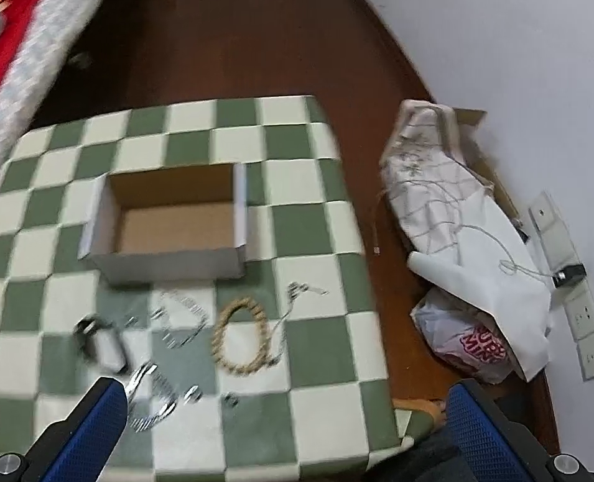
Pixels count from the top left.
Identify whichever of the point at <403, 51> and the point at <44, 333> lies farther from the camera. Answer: The point at <403, 51>, it's more distant.
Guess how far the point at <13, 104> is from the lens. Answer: Depth: 0.623 metres.
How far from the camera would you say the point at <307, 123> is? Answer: Depth: 0.605 metres.
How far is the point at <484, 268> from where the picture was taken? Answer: Maybe 0.735 metres.
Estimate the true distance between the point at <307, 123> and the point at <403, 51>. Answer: I'd say 1.126 metres.
